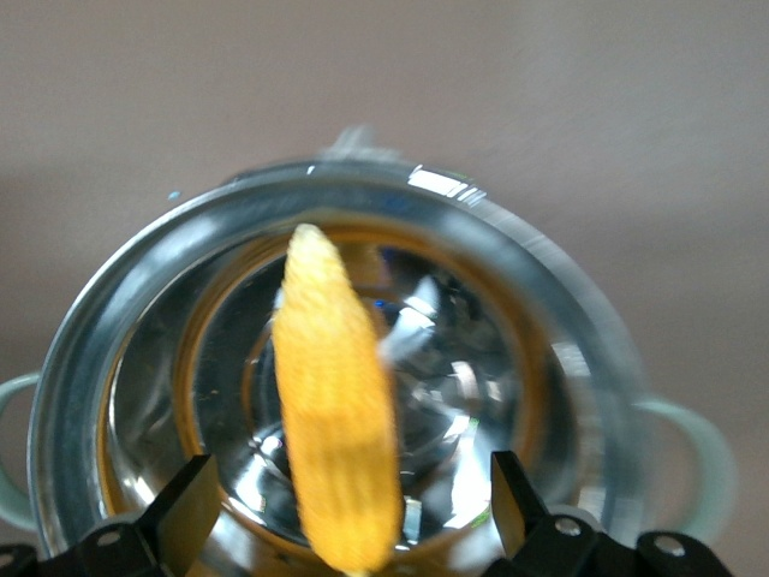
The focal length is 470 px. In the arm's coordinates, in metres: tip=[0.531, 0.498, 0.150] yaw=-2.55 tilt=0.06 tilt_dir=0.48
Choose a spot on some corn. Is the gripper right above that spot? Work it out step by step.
Corn: at (338, 405)
Going straight down, the gripper lands at: (364, 429)
Error right in the image ≈ -0.010 m
Error up in the image ≈ 0.012 m
Image right, in the arm's axes = (cos(yaw), sin(yaw)) = (cos(-2.55), sin(-2.55)) = (-0.830, -0.558)
Image up, in the arm's axes = (-sin(yaw), cos(yaw)) = (0.558, -0.830)
Move = error right × image right + error up × image up = -0.010 × (-0.830, -0.558) + 0.012 × (0.558, -0.830) = (0.015, -0.004) m
New position = tip + move = (0.531, 0.498) + (0.015, -0.004) = (0.546, 0.494) m
Distance to move = √(0.015² + (-0.004)²) = 0.016 m
Lined up (within 0.02 m)? 0.016 < 0.02, so yes
